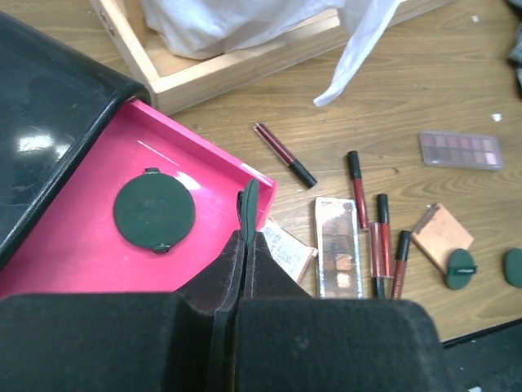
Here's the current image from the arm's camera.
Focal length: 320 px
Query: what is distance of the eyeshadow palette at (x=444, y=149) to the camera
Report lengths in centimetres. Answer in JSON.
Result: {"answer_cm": 45}
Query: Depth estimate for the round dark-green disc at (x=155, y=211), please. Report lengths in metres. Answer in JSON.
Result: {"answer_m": 0.21}
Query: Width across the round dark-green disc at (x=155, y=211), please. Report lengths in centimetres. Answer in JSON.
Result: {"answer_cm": 5}
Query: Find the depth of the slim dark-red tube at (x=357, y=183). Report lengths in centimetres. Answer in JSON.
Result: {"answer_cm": 40}
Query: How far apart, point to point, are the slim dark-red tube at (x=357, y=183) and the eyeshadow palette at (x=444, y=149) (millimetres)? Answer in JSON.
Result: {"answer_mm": 160}
